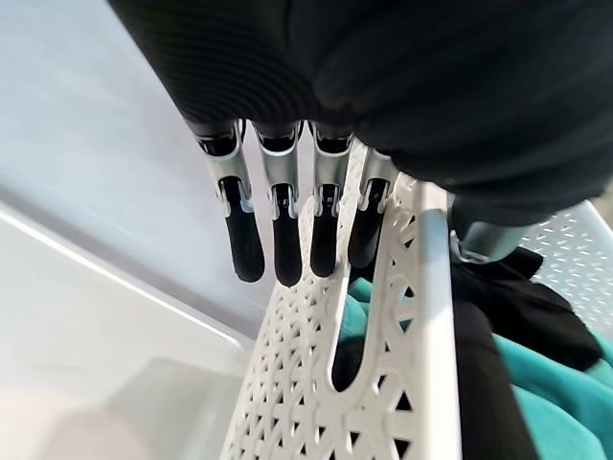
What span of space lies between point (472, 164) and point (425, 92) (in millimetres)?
18

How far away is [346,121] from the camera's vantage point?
0.241 ft

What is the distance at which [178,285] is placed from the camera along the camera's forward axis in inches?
18.04

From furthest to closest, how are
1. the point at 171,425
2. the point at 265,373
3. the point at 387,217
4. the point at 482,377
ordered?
the point at 171,425, the point at 265,373, the point at 387,217, the point at 482,377

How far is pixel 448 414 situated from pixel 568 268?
25.5 cm

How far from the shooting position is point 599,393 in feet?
0.48

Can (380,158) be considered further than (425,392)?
Yes

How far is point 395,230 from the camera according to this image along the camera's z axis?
11.0cm

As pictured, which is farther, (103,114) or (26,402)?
(103,114)

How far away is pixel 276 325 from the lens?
192mm

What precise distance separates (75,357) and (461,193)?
368 mm

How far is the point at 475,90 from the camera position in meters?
0.05

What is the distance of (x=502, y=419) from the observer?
0.287 feet

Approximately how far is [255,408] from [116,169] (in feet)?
1.30

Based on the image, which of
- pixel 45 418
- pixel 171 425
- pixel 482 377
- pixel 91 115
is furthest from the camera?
pixel 91 115

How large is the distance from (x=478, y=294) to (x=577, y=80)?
6.24 inches

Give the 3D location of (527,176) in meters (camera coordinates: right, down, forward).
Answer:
(0.043, -0.014, 0.061)

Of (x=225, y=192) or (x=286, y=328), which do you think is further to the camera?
(x=286, y=328)

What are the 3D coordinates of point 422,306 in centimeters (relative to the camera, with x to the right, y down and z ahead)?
(3.0, 1.6, 8.4)

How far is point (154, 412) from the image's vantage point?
0.29 metres

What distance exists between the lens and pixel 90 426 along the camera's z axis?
0.816 ft

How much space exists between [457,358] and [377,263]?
4.0 centimetres

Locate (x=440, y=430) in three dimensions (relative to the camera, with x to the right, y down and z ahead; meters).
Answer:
(0.028, 0.040, 0.066)
